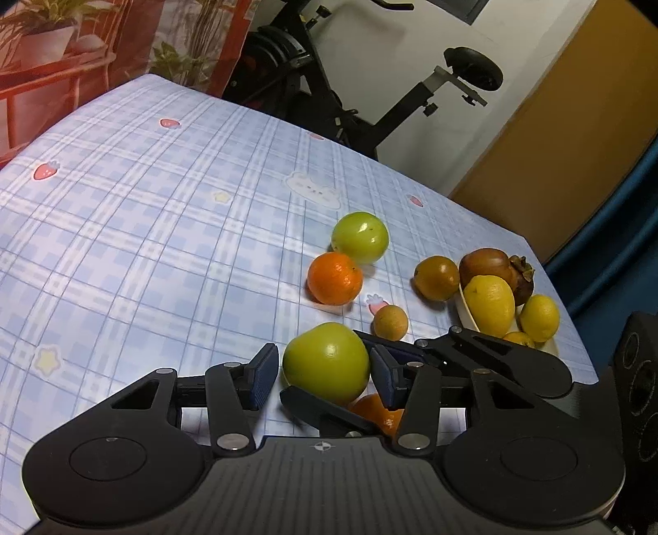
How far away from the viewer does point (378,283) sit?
26.4 centimeters.
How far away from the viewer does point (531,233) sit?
63.8 centimeters.
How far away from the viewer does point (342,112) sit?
79.7 centimeters.
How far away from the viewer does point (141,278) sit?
16.6 centimeters.
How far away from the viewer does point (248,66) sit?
94.3 centimeters.
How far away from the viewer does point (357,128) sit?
100.0 centimeters.
